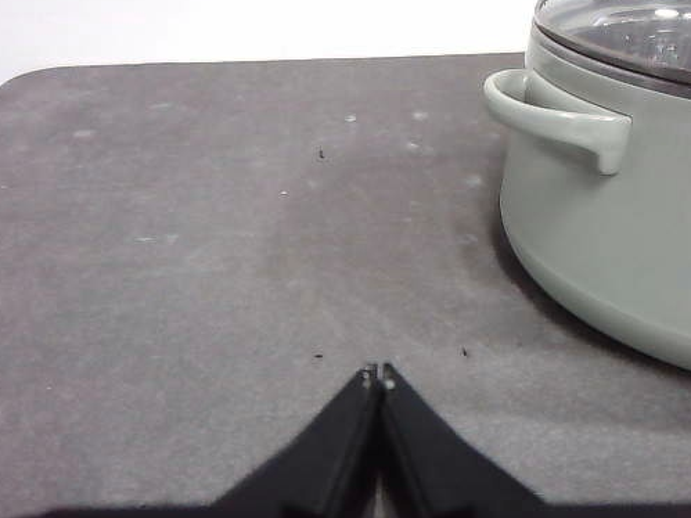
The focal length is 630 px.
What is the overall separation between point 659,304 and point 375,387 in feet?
0.627

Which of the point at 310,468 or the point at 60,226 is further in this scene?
the point at 60,226

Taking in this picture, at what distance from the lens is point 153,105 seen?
0.632 metres

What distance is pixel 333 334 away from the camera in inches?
12.79

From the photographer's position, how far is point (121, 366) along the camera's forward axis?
311mm

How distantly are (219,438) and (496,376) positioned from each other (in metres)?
0.128

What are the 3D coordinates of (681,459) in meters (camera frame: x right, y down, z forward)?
(0.136, 0.081, 0.249)

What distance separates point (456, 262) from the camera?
376mm

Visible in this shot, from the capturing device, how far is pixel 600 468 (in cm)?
24.8

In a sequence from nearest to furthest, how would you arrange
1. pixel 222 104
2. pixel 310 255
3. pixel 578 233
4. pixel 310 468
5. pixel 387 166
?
pixel 310 468 < pixel 578 233 < pixel 310 255 < pixel 387 166 < pixel 222 104

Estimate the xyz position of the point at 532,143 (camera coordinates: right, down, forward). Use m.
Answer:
(0.089, -0.055, 0.297)

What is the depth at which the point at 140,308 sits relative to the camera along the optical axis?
350 millimetres

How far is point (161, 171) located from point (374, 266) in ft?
0.713

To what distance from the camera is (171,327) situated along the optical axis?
1.098ft

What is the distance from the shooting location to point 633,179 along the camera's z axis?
24.7 centimetres

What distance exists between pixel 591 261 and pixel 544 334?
0.055 m

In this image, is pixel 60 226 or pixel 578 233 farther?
pixel 60 226

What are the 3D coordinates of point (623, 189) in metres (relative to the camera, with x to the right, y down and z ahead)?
(0.113, -0.029, 0.251)

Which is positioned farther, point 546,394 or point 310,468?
point 546,394

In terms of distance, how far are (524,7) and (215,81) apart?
37.3 centimetres

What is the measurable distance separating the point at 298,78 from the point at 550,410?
0.519 m

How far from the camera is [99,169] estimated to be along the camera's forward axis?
0.509 meters

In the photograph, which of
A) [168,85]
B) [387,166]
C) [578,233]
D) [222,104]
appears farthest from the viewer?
[168,85]
